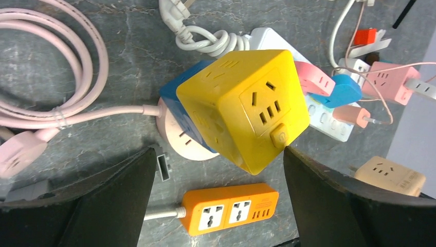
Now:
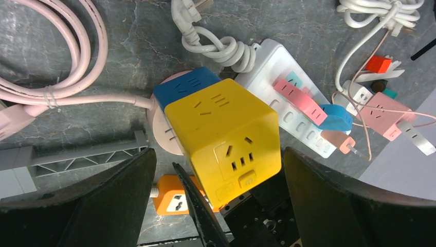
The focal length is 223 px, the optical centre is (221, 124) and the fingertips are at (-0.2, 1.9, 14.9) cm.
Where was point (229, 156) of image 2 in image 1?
[255, 105]
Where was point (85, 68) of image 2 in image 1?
[89, 82]
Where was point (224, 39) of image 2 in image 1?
[216, 33]
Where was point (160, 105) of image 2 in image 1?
[169, 105]
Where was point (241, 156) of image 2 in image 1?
[268, 105]
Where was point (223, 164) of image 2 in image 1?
[252, 116]
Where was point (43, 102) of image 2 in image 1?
[53, 123]
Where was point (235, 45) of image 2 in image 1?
[227, 36]
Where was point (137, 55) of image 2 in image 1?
[136, 64]
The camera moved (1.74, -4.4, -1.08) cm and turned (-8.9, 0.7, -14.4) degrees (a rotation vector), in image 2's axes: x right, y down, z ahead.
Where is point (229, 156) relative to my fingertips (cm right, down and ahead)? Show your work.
Match in image 1: (255, 105)
Lens distortion: small
Without the rotation = (255, 105) rotated by (8.9, -0.7, 14.4) degrees = (261, 79)
Disparity in y = 79 - 156 = -77 px
Pixels from centre = 79 - 124 = -45 px
Depth = (focal length * move down - pixels from centre * move ahead) / disparity = (223 * (-4.4) - (-45) * (-1.08)) / (-77) = (-981.2 - 48.6) / (-77) = -1029.8 / (-77) = 13.4 cm
Right of the camera = (x - centre x) * depth / focal length = (229 - 221) * 13.4 / 223 = 0.5 cm
Down from the camera = (y - centre y) * depth / focal length = (156 - 124) * 13.4 / 223 = 1.9 cm
Offset = (right, down, depth) - fingertips = (0.5, 1.9, 13.4) - (-0.2, 1.9, 14.9) = (0.7, 0.0, -1.5) cm
If I closed now, would that point be between the fingertips? maybe
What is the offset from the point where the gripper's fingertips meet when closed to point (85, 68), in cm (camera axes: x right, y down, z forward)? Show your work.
Match in image 1: (89, 82)
Lens distortion: small
Without the rotation = (89, 82) rotated by (8.9, -0.7, 14.4) degrees = (98, 10)
Disparity in y = 10 - 68 = -58 px
Pixels from centre = 10 - 124 = -114 px
Depth = (focal length * move down - pixels from centre * move ahead) / disparity = (223 * (-4.4) - (-114) * (-1.08)) / (-58) = (-981.2 - 123.12) / (-58) = -1104.32 / (-58) = 19.0 cm
Right of the camera = (x - centre x) * depth / focal length = (85 - 221) * 19.0 / 223 = -11.6 cm
Down from the camera = (y - centre y) * depth / focal length = (68 - 124) * 19.0 / 223 = -4.8 cm
Offset = (right, down, depth) - fingertips = (-11.6, -4.8, 19.0) - (-0.2, 1.9, 14.9) = (-11.4, -6.7, 4.1) cm
If I closed now, would that point be between the fingertips? no
